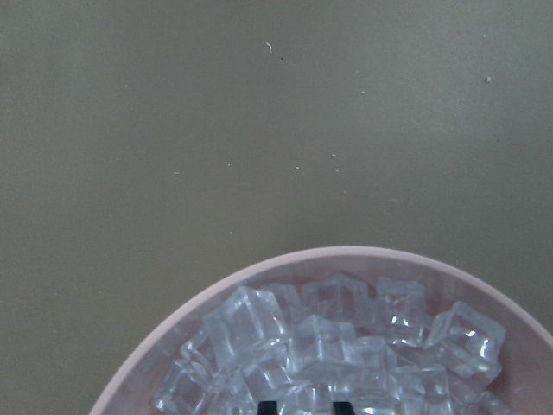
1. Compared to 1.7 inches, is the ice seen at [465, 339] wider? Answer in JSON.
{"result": false}
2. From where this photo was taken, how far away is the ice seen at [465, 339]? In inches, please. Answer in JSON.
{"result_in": 6.4}
